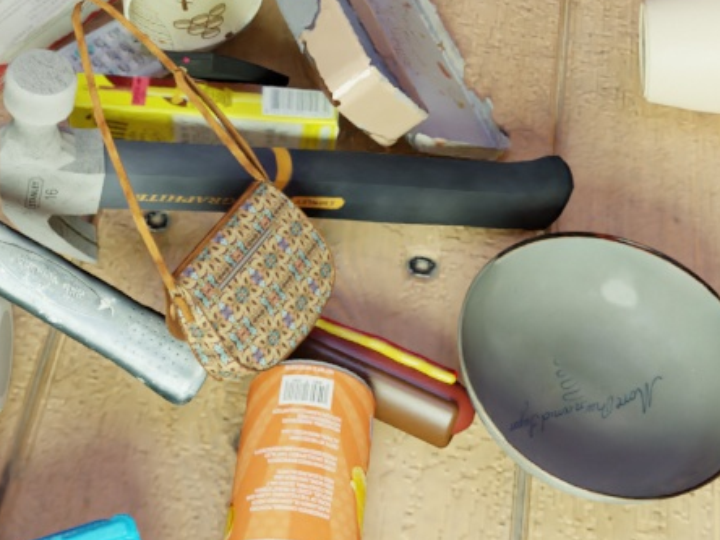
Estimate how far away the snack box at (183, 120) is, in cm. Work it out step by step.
Opposite edges: (72, 105), (338, 120)
Real span ≈ 15.0 cm
Apparent span = sqrt((338 - 72)^2 + (120 - 105)^2) = 266 px
Focal length ≈ 1490 px
Distance = focal length * real span / apparent span = 1490 * 15.0 / 266 = 84.0 cm
